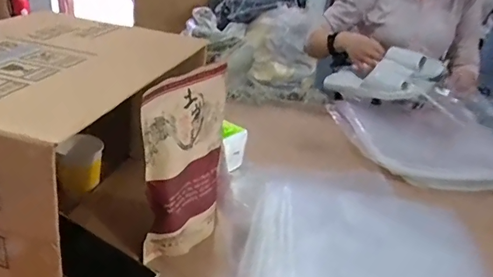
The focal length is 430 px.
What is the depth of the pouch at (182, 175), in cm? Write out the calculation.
Endpoints: (184, 74), (176, 255)
True span ≈ 23.7 cm
Apparent span = √((184 − 176)² + (255 − 74)²) = 181 px
Distance from the camera = focal length × true span ÷ apparent span = 430 × 23.7 ÷ 181 = 56.3 cm
